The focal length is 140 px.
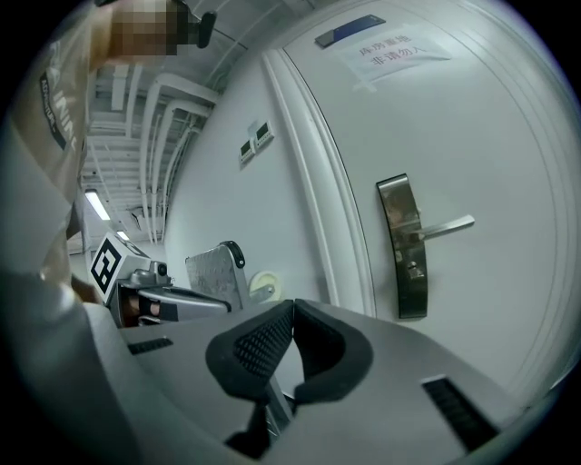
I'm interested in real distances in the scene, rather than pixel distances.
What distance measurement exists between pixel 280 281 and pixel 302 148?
0.435m

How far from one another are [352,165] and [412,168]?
139 mm

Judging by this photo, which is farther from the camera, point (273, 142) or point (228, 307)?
point (273, 142)

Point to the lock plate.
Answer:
(404, 247)

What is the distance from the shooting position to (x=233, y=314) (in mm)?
69

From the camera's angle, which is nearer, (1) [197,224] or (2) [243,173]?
(2) [243,173]

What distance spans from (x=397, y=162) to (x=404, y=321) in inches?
15.09

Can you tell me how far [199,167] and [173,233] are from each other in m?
1.906

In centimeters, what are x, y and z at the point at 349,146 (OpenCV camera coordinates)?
(14.3, -22.1, 30.0)

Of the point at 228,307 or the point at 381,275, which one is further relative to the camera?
the point at 381,275

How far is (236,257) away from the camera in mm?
318

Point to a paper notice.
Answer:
(393, 44)

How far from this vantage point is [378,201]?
280 millimetres

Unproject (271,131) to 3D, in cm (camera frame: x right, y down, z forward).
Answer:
(-7.9, -37.6, 43.3)

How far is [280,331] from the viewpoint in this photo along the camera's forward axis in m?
0.082

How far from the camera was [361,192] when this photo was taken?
11.81 inches

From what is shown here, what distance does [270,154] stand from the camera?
1.498 ft

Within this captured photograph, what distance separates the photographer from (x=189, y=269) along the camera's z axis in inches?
25.08

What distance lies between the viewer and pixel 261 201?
19.65 inches
